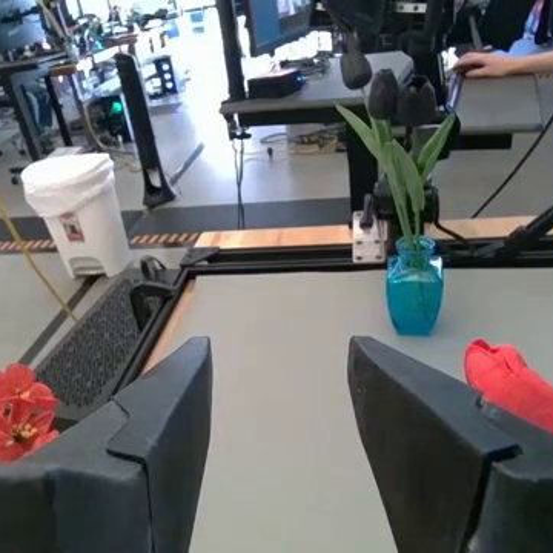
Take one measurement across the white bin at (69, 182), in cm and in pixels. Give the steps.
True size: about 61.7 cm
Opposite edges: (64, 156), (87, 274)
Size in pixels = sqrt((87 - 64)^2 + (274 - 156)^2) = 120 px
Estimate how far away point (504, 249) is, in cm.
73.5
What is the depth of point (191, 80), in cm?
578.2
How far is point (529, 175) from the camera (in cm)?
283.3
